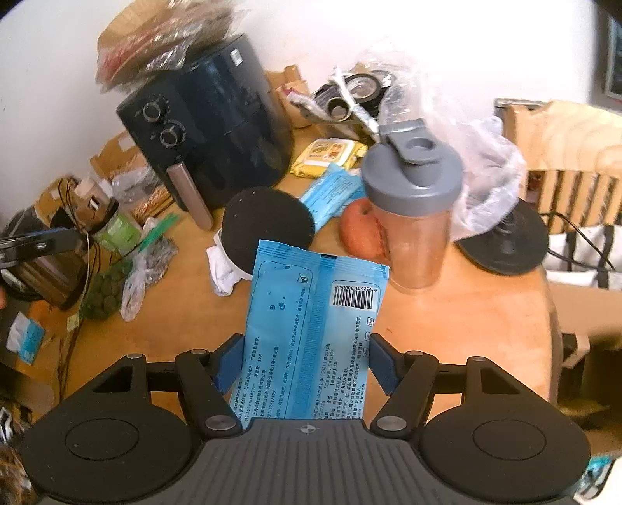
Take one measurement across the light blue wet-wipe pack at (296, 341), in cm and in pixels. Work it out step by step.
Actual size ≈ 6.1 cm
Edge pixels: (246, 332), (367, 355)
Size in pixels = √((367 - 246)² + (355 - 332)²) = 123 px
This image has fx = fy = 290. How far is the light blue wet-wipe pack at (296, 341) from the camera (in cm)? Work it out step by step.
Distance = focal length × actual size / size in pixels = 290 × 6.1 / 123 = 14.4 cm
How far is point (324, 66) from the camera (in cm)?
58.5
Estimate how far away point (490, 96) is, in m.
0.569
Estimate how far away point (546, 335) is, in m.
0.246
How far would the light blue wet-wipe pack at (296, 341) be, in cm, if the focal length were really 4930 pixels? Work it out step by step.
Distance = focal length × actual size / size in pixels = 4930 × 6.1 / 123 = 244.5 cm
